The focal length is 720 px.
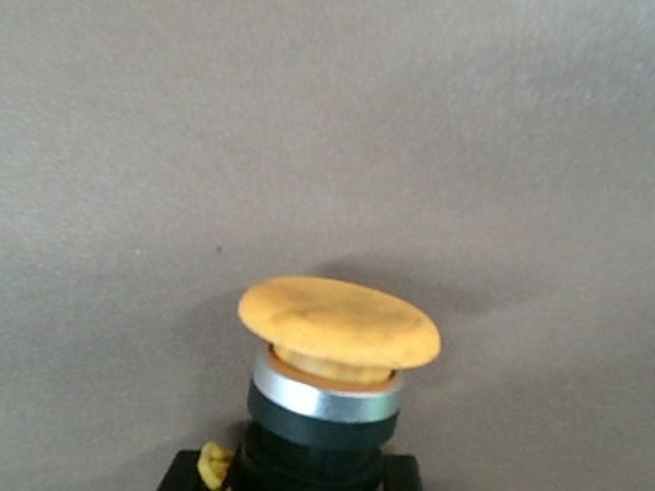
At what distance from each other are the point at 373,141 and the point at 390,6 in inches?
1.13

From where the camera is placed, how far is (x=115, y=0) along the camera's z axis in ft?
0.509

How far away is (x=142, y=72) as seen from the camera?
0.515 ft

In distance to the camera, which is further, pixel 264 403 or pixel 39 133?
pixel 39 133

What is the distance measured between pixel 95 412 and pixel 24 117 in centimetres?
6.9

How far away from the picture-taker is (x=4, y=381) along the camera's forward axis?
167mm

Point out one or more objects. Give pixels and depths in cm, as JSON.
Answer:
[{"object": "button", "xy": [331, 392], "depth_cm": 11.7}]

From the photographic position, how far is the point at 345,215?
0.159 metres

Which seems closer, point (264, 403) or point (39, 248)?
point (264, 403)

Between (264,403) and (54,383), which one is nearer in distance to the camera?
(264,403)

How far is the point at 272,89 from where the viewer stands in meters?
0.156

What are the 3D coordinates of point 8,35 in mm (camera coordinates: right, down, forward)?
(-70, -46, 157)

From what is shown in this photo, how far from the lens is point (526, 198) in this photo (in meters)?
0.156

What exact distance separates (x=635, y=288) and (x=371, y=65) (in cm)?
7.6

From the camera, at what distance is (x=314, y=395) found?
11.7cm

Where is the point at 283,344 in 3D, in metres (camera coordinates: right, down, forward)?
(-0.007, 0.016, 0.119)

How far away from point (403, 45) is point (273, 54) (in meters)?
0.028

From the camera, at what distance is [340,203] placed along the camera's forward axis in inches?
6.24
